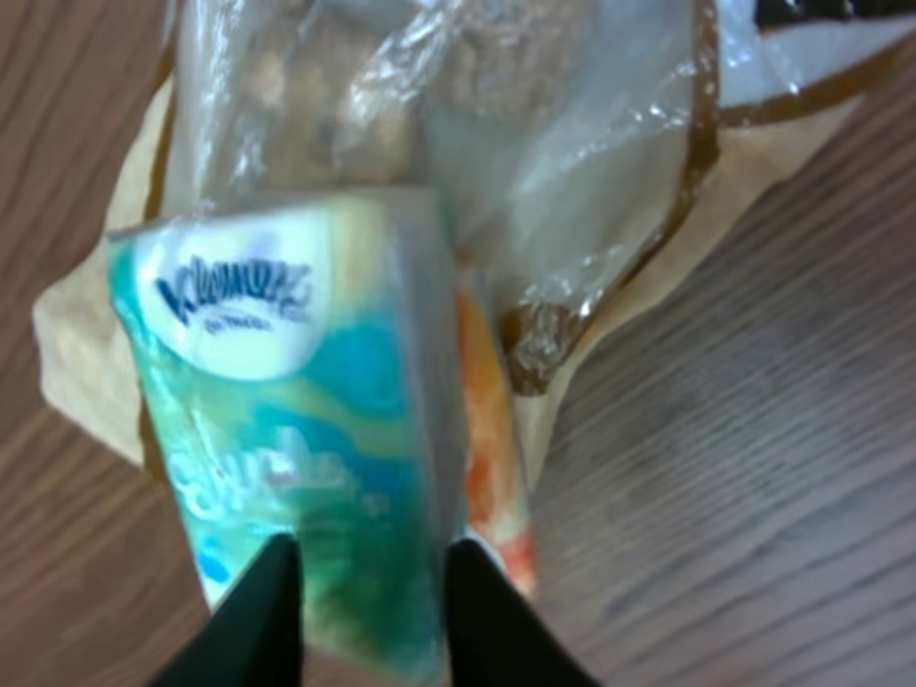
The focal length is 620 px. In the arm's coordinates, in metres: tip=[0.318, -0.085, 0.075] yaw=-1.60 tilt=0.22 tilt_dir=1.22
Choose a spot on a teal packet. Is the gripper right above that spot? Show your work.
Teal packet: pixel (285, 304)
Spot straight below the gripper: (390, 567)
Offset right in the image ≈ -0.014 m
Offset up in the image ≈ 0.042 m
Image right, in the arm's axes = (cos(yaw), sin(yaw)) = (cos(-1.60), sin(-1.60)) = (-0.029, -1.000)
Image up, in the arm's axes = (-sin(yaw), cos(yaw)) = (1.000, -0.029)
Move = offset right · image right + offset up · image up = -0.014 · (-0.029, -1.000) + 0.042 · (1.000, -0.029) = (0.042, 0.013) m
Goal = tip + move = (0.318, -0.085) + (0.042, 0.013) = (0.360, -0.072) m
Length of the move = √(0.042² + 0.013²) = 0.044 m
Lined up (within 0.02 m)? 0.044 ≥ 0.02, so no
